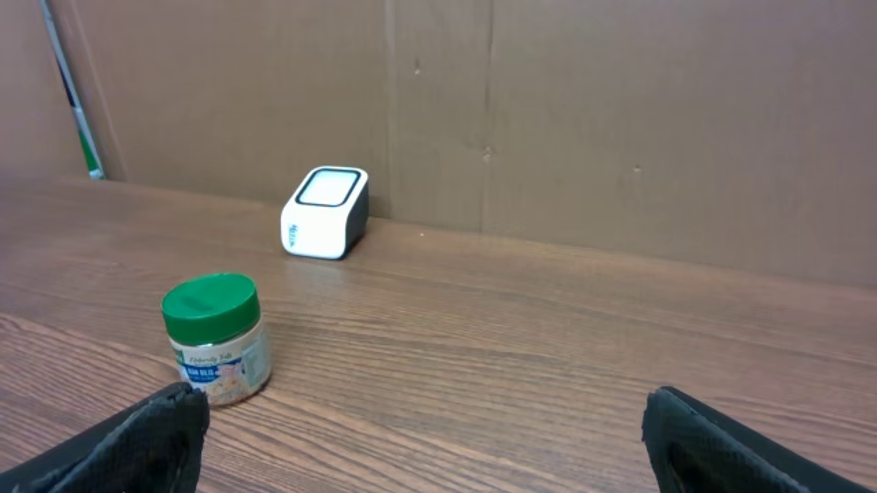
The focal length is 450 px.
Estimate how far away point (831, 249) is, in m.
0.511
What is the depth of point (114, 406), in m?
0.341
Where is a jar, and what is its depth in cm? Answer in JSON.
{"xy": [211, 310], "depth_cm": 31.3}
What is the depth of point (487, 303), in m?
0.480
